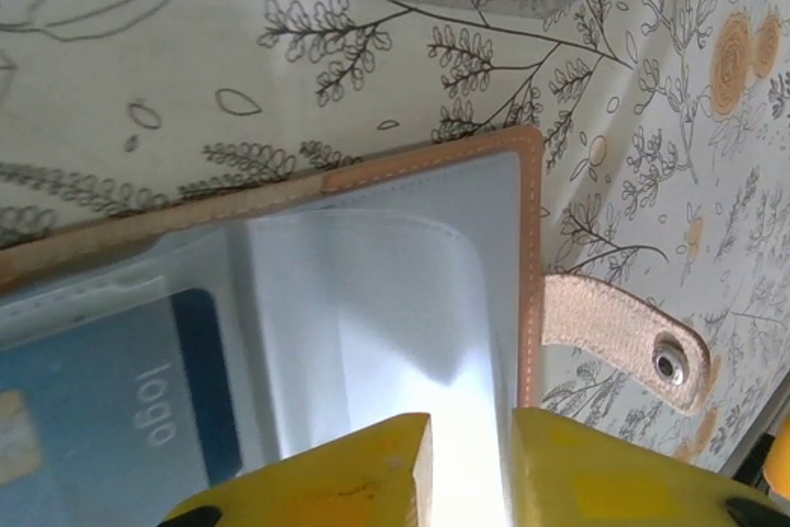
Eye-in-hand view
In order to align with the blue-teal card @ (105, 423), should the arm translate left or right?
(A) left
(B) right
(A) left
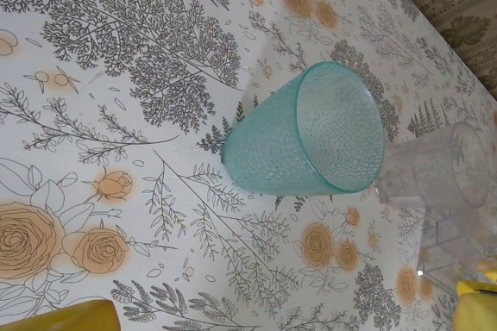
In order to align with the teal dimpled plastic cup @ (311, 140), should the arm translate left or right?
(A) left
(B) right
(B) right
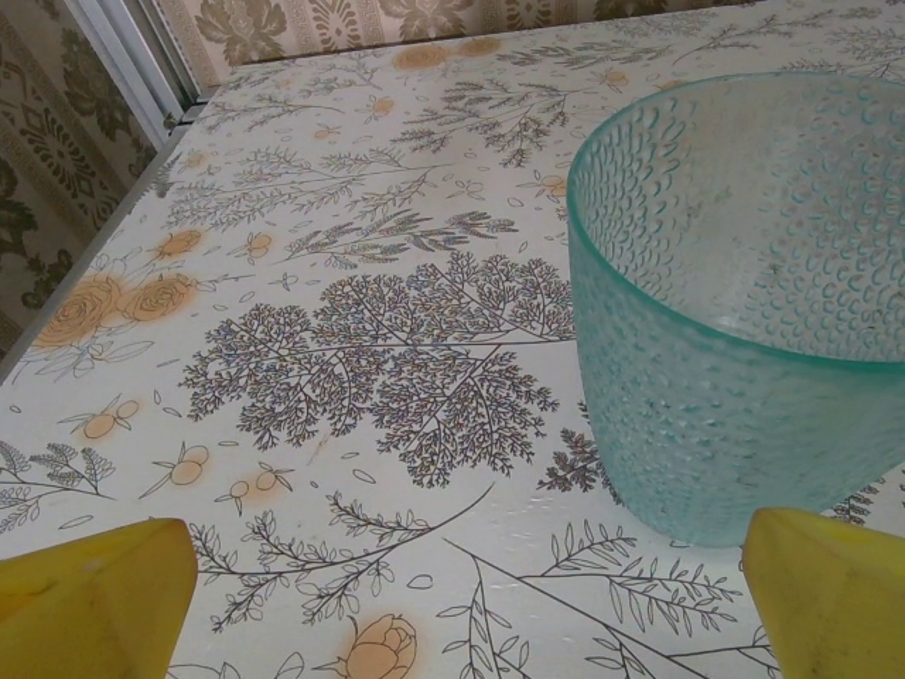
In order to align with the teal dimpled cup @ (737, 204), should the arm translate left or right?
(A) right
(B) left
(A) right
